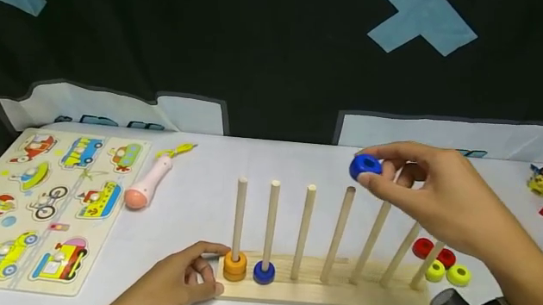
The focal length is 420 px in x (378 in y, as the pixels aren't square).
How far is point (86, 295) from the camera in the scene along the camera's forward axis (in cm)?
53.6

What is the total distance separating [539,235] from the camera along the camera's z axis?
0.64 m

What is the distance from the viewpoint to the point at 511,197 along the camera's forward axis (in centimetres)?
70.3

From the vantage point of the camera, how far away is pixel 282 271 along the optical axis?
0.57m

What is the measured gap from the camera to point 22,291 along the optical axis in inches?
20.89

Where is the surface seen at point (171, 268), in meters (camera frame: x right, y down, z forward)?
(-0.113, 0.146, 0.500)

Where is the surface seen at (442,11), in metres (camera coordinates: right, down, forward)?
(0.218, -0.200, 0.510)

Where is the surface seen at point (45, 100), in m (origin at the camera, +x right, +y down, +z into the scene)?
(-0.372, -0.097, 0.692)

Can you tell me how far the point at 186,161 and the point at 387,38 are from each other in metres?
0.38

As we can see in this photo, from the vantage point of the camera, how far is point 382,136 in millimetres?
764

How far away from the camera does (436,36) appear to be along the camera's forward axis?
0.54m

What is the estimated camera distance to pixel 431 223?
1.080ft

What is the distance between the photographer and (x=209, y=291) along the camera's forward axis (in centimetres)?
52.6
